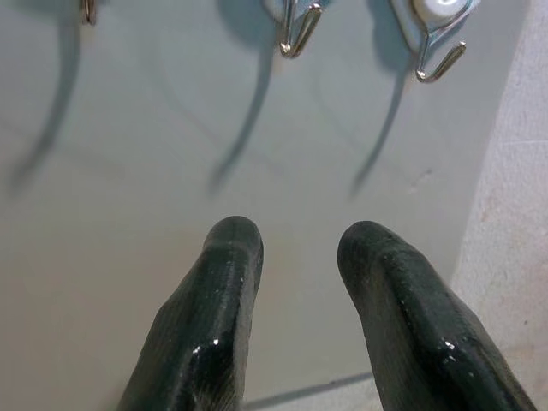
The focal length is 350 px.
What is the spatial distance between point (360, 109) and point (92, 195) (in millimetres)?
100

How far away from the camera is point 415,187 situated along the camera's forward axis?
0.16 m

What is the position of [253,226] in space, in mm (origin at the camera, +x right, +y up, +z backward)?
(-7, -6, -98)

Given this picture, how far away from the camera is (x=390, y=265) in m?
0.07

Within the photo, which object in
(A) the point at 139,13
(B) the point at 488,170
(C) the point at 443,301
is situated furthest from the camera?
(B) the point at 488,170

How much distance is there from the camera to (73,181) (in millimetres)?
107

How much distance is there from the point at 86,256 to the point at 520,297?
255mm

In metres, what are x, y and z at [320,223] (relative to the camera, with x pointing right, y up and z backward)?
(0.018, -0.008, -0.145)

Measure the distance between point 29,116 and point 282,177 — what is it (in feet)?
0.27

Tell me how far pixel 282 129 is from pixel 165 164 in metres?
0.04

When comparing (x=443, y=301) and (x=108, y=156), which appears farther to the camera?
(x=108, y=156)

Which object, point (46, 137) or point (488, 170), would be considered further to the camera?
point (488, 170)

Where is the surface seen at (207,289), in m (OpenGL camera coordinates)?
(-0.013, -0.016, -0.066)

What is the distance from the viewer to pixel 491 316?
0.737ft

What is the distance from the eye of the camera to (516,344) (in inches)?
9.75

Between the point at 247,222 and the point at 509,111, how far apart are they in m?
0.15

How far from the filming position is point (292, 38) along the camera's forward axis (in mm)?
118

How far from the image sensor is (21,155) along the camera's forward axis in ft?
0.33

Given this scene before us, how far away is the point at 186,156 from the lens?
0.12 meters

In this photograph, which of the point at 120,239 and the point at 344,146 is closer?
the point at 120,239

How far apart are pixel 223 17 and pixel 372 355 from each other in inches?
4.16

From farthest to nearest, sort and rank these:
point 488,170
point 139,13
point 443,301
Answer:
1. point 488,170
2. point 139,13
3. point 443,301

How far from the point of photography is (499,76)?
0.522ft
